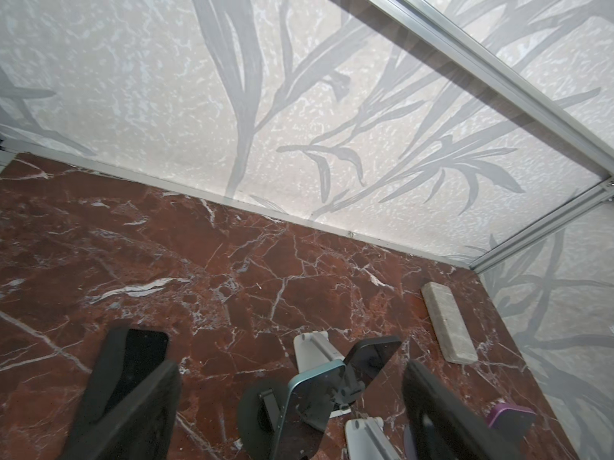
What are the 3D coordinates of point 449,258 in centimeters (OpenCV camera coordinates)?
(44.0, 8.3, 83.5)

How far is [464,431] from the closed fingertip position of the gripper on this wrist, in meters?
0.053

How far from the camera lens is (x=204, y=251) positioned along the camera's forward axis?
1.405 feet

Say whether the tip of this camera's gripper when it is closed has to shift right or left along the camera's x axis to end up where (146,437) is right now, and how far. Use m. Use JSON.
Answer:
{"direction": "left", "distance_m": 0.042}

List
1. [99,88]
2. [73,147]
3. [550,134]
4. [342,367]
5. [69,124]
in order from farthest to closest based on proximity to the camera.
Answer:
[550,134] → [73,147] → [69,124] → [99,88] → [342,367]

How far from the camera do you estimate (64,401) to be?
0.831 ft

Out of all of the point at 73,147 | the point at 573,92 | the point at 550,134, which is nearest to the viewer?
the point at 73,147

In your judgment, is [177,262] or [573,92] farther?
[573,92]

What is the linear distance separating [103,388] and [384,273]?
1.771ft

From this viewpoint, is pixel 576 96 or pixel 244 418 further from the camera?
pixel 576 96

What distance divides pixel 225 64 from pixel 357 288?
0.447 metres

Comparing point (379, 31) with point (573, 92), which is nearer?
point (379, 31)

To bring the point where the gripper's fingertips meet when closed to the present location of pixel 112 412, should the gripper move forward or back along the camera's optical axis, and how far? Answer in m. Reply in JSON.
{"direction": "back", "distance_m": 0.029}

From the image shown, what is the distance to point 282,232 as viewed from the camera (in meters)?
0.541

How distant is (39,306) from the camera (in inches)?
11.19

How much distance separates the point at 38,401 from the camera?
0.800 ft

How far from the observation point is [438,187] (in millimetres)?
617

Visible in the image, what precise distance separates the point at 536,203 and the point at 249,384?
2.628 ft

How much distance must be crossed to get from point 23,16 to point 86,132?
14.8 centimetres

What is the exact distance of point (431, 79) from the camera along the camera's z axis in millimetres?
431

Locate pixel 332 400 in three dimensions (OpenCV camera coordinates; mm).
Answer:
(27, 175, 286)

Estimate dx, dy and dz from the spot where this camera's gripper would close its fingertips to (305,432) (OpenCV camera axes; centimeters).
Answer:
(0.4, 15.5, 18.5)

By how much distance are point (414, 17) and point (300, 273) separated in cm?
40.0

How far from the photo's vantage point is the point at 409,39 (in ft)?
1.256

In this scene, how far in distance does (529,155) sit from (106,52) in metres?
0.791

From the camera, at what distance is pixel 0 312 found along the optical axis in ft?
0.871

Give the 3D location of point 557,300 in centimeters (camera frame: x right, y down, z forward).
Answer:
(64.3, 17.0, 70.6)
